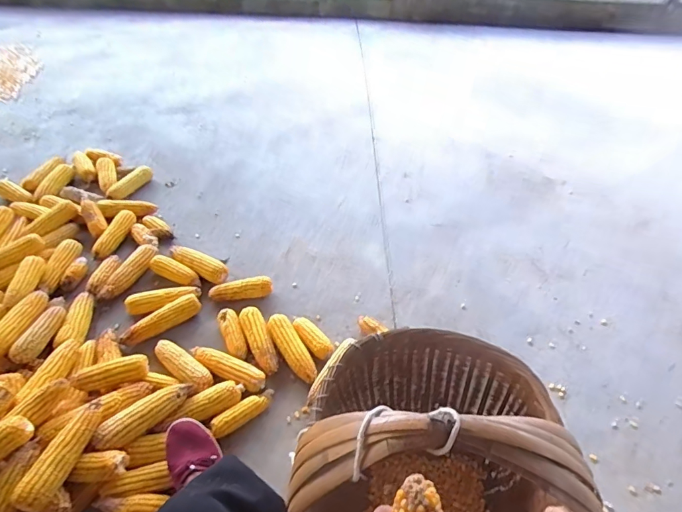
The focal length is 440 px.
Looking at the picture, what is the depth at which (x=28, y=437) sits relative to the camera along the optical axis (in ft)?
2.369

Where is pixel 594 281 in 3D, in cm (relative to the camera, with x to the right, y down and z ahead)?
(72.5, 7.2, 122.5)

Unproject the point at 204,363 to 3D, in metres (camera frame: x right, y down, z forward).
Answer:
(-0.295, 0.232, 0.952)

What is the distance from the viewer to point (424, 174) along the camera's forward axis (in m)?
1.638

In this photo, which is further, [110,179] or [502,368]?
[110,179]

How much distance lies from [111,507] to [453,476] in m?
0.590

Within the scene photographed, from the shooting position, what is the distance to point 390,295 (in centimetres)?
117.3

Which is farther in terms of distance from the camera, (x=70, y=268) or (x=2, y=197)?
(x=2, y=197)

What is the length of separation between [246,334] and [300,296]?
0.195 metres

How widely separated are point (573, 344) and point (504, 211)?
0.526 m

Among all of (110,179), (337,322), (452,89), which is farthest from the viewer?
(452,89)

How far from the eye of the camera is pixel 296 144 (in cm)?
176.8

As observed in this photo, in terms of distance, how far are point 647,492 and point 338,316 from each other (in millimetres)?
726

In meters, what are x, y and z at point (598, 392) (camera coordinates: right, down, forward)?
(0.587, 0.311, 0.977)

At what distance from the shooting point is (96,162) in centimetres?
155.5

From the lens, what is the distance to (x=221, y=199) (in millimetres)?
1496

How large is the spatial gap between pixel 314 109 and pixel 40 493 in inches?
69.07

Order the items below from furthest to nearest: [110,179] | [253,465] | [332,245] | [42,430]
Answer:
[110,179] > [332,245] > [253,465] > [42,430]

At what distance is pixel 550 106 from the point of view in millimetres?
2160

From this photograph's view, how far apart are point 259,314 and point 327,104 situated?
4.475ft

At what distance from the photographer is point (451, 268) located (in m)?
1.248

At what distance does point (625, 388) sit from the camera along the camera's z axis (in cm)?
98.2

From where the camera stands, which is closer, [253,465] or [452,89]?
[253,465]
